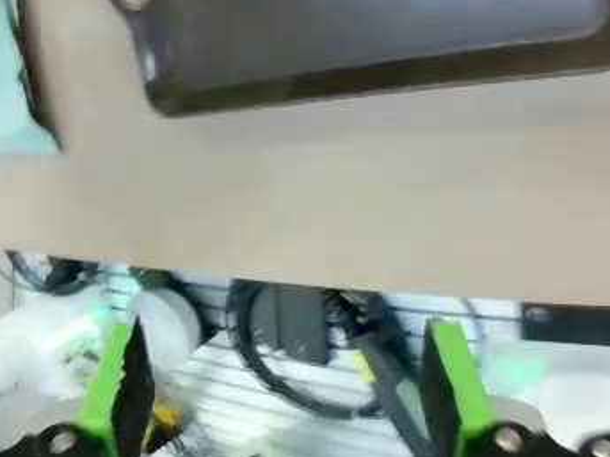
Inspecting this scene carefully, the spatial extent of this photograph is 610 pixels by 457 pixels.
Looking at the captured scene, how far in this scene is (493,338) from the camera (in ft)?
2.083

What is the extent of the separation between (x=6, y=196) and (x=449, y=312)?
555 mm

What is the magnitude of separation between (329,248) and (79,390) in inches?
25.07

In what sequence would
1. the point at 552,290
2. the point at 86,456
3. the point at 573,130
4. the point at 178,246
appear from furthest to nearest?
the point at 178,246, the point at 552,290, the point at 573,130, the point at 86,456

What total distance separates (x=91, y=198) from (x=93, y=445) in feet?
1.967

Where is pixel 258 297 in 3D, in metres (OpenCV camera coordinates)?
(-0.055, 0.083, 0.770)

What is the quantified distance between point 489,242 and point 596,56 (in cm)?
15.4

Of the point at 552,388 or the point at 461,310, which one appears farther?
the point at 461,310

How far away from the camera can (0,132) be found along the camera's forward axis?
67.4 cm

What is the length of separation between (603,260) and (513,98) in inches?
4.93

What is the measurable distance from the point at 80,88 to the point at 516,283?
450mm

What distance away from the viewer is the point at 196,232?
59.7 cm

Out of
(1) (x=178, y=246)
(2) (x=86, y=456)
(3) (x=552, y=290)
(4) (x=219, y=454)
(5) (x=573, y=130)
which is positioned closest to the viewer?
(2) (x=86, y=456)

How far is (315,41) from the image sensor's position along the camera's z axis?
456 millimetres

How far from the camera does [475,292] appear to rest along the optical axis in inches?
18.30

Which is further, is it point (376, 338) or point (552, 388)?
point (376, 338)

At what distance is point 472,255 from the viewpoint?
1.496 feet

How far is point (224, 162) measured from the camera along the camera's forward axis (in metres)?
0.547

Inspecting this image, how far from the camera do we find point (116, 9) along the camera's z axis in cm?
55.1

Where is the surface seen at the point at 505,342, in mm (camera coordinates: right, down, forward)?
(203, 117, 628)

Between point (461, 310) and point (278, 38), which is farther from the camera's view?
point (461, 310)

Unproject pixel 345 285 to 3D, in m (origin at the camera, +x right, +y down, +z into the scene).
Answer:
(0.033, 0.047, 0.527)

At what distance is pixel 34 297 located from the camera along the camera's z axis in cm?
99.6
